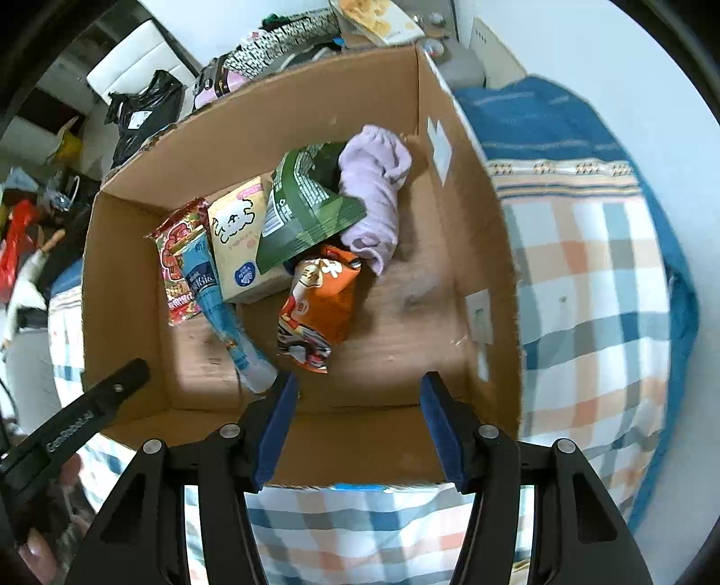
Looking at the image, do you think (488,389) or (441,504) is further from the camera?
(441,504)

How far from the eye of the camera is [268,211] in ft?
0.584

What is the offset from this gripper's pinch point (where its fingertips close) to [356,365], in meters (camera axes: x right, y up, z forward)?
(-0.003, -0.012, 0.090)

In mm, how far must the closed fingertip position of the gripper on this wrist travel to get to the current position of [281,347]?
83

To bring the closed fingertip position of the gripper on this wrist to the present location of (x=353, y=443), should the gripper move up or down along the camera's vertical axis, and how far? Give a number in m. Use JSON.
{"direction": "down", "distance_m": 0.047}

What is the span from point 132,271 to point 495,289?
0.338m

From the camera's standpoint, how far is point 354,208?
0.174m

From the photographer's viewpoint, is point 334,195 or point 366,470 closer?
point 366,470

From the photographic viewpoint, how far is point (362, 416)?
20.4cm

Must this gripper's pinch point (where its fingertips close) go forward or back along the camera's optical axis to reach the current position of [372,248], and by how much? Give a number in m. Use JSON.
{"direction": "forward", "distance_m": 0.048}

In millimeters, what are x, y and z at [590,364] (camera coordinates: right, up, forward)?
(212, -55, 184)

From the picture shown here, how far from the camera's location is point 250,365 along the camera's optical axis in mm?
215

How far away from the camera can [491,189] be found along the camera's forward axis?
0.109m

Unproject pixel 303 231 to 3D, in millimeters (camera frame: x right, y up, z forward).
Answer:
(-36, 47, 173)

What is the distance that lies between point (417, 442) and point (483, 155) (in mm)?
154

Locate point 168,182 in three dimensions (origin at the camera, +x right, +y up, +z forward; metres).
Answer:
(-0.195, 0.125, 0.215)

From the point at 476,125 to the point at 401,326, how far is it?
201 mm

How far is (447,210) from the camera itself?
0.191 m

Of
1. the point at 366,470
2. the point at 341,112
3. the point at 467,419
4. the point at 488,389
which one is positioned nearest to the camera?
the point at 467,419

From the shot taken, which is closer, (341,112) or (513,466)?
(513,466)

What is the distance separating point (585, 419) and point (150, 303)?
477mm

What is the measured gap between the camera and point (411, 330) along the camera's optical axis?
8.40 inches

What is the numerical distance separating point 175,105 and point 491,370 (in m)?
1.208

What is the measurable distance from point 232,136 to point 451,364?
26.1cm

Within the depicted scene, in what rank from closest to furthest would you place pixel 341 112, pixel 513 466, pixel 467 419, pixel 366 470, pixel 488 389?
pixel 513 466, pixel 467 419, pixel 366 470, pixel 488 389, pixel 341 112

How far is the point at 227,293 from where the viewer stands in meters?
0.208

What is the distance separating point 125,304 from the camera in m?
0.219
